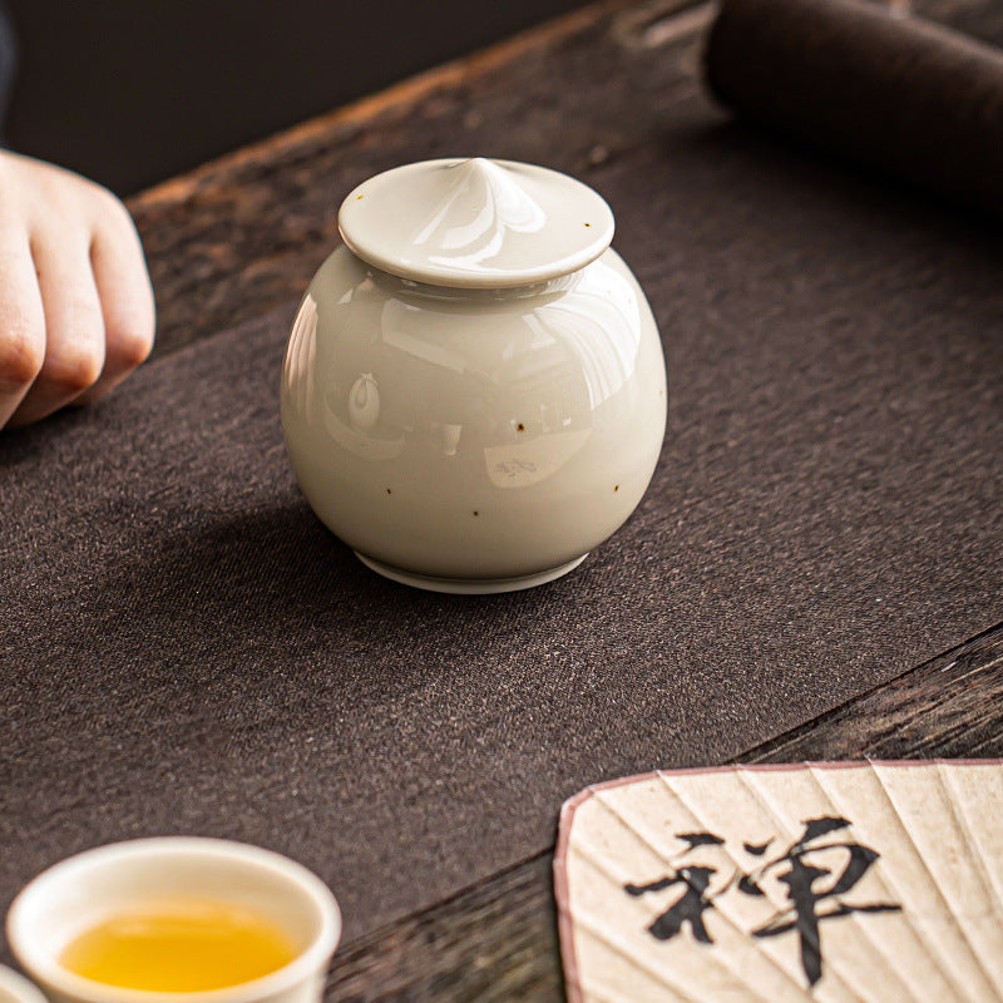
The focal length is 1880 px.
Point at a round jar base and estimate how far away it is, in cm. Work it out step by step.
Location: (469, 583)
Opposite edges: (356, 556), (572, 571)
Size in the image = √((572 − 356)² + (571 − 556)²) = 217 px
Actual size ≈ 5.6 cm
Distance from the camera = focal length × actual size / size in the image = 1880 × 5.6 / 217 = 48.5 cm
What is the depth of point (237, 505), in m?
0.52
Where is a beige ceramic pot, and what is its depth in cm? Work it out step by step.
Location: (474, 378)
Opposite edges: (470, 592), (478, 159)
Size in the image = √((478 − 470)² + (592 − 159)²) = 433 px
Actual size ≈ 10.4 cm
Distance from the camera = focal length × actual size / size in the image = 1880 × 10.4 / 433 = 45.2 cm
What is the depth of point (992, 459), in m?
0.55
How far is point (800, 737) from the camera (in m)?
0.45
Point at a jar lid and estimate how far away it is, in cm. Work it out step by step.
Location: (475, 222)
Opposite edges: (337, 220), (611, 227)
Size in the image = √((611 − 337)² + (227 − 220)²) = 274 px
Actual size ≈ 6.5 cm
Distance from the camera = focal length × actual size / size in the image = 1880 × 6.5 / 274 = 44.6 cm
